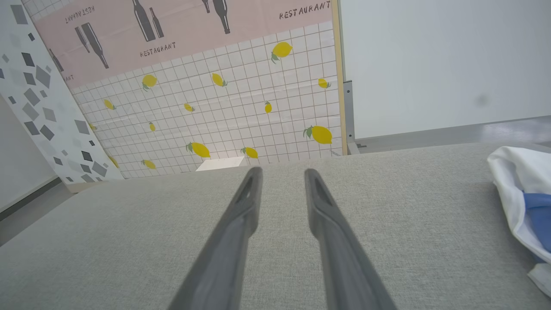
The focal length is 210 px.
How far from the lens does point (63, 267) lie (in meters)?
0.278

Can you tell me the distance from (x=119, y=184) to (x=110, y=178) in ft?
3.038

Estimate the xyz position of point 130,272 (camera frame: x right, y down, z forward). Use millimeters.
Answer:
(-174, 141, 246)

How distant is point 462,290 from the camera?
6.44 inches

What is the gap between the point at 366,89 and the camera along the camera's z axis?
2.992 feet

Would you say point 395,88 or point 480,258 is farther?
point 395,88

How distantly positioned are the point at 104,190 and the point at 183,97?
1.708 feet

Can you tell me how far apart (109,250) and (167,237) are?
0.087 m

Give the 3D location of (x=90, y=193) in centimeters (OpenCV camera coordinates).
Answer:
(-44.9, 9.5, 49.9)

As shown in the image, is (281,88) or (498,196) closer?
(498,196)

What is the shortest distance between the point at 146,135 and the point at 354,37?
40.63 inches

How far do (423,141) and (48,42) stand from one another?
175.0 cm

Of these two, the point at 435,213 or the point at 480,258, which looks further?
the point at 435,213

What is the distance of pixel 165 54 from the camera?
0.817m

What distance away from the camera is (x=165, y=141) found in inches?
40.16

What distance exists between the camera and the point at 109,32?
0.808 m

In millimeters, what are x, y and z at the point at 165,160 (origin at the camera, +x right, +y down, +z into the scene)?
(-565, 32, 1081)

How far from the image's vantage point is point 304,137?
2.885 ft

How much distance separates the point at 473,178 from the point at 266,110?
2.250 feet

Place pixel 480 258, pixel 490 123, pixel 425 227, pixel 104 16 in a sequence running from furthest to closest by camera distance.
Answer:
pixel 490 123 > pixel 104 16 > pixel 425 227 > pixel 480 258

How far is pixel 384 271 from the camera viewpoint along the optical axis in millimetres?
190

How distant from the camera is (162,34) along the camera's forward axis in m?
0.781

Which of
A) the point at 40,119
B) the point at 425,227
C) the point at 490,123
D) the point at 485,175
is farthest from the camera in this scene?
the point at 40,119
